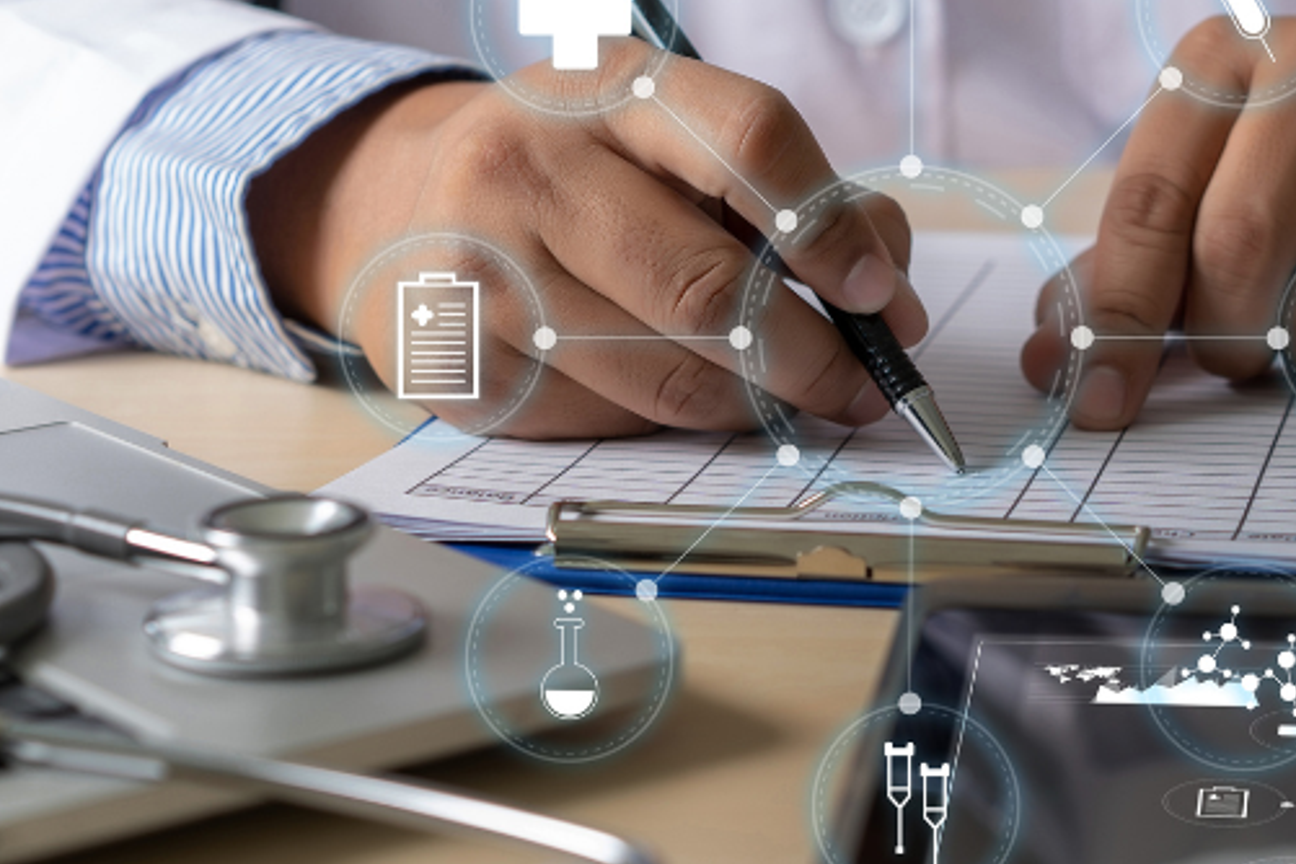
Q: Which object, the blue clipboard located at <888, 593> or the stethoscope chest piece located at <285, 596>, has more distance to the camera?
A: The more distant is the blue clipboard.
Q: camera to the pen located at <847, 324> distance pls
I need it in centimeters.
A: 65.0 cm, roughly.
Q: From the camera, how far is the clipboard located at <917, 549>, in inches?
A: That's 22.5 in.
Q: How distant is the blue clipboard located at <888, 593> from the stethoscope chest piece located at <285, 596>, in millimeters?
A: ~125 mm
